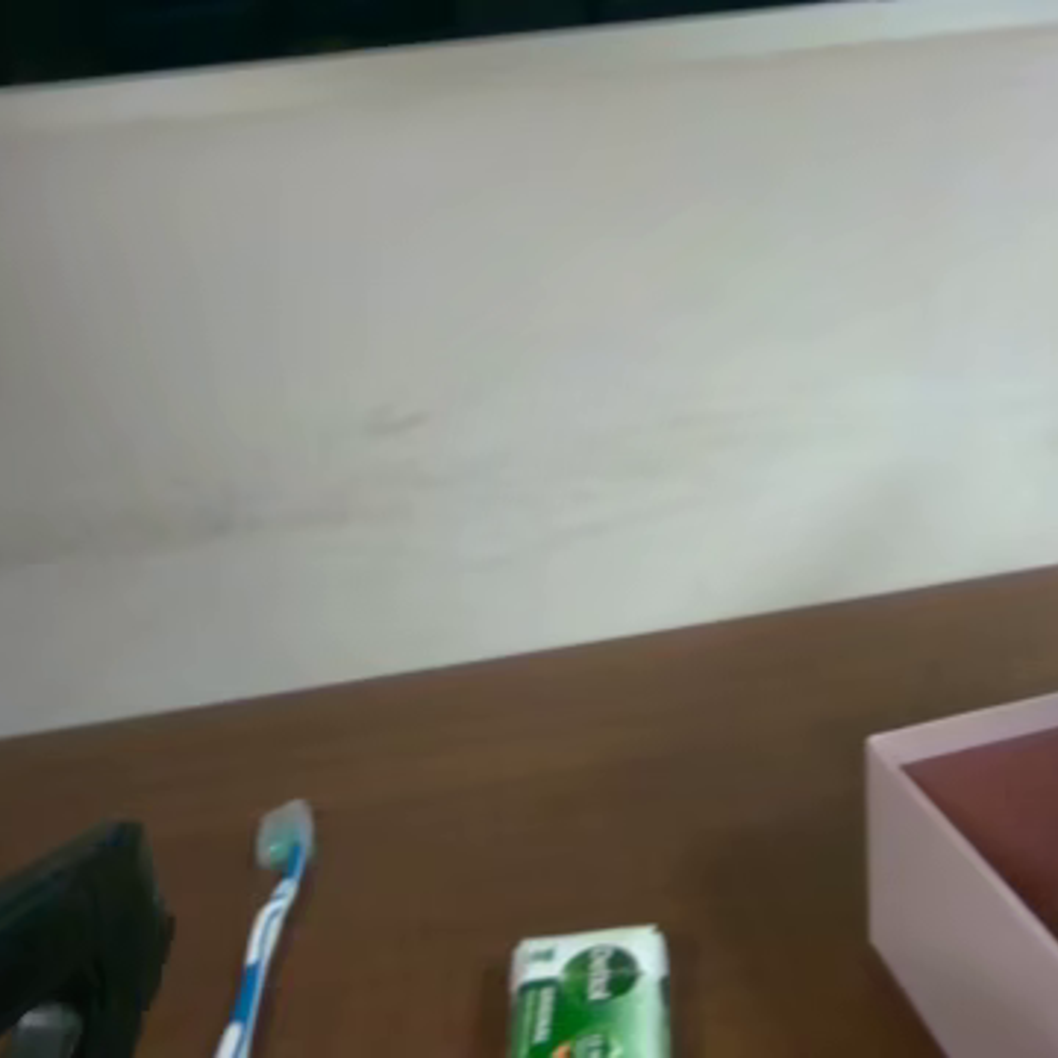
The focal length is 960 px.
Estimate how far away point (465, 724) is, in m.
0.575
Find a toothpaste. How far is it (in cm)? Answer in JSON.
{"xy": [586, 974], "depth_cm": 33.5}
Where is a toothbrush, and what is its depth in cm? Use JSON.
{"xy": [286, 833], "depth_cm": 46.3}
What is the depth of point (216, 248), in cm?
55.4
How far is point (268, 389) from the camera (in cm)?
58.1
